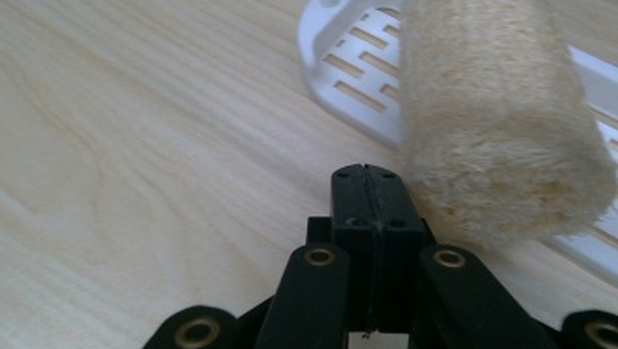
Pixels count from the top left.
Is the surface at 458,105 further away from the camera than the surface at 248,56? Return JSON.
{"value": false}

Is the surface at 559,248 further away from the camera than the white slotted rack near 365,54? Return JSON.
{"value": false}

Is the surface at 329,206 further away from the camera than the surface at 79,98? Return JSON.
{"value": false}

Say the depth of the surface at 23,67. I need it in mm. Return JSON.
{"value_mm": 165}

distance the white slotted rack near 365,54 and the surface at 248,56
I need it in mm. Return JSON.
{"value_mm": 49}

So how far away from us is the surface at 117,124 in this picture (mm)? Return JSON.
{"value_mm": 150}

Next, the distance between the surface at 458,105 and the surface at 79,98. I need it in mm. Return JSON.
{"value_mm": 146}

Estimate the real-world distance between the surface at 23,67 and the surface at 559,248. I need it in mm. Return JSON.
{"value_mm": 219}

